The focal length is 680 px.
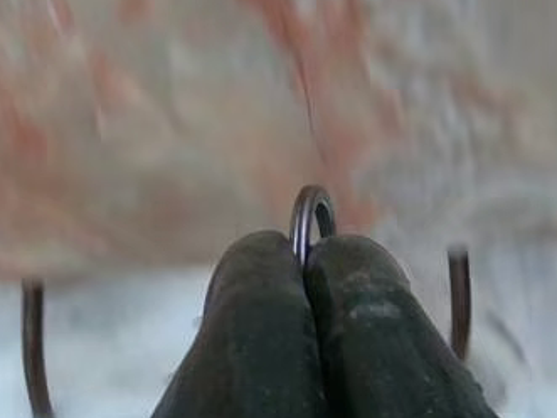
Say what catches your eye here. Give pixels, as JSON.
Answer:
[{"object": "thin metal key ring", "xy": [313, 211]}]

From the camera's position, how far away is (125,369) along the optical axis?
815mm

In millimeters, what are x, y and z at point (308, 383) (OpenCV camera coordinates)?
(3, 16, 60)

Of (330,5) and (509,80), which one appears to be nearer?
(330,5)

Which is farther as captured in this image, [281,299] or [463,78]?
[463,78]

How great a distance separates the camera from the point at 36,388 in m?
0.72

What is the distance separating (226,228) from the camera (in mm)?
574

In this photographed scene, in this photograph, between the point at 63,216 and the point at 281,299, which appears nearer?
the point at 281,299

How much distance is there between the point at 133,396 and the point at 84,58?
1.605 feet

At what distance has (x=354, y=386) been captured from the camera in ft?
0.20

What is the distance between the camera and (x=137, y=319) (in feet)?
2.81

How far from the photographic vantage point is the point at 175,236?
574 millimetres

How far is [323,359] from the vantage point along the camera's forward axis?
0.07 meters

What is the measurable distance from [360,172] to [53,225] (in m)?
0.25

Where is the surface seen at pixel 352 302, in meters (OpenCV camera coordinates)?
(0.007, 0.010, 0.070)

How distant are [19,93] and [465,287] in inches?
19.62

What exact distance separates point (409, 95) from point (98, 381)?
529 millimetres

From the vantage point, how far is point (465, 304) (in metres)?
0.74
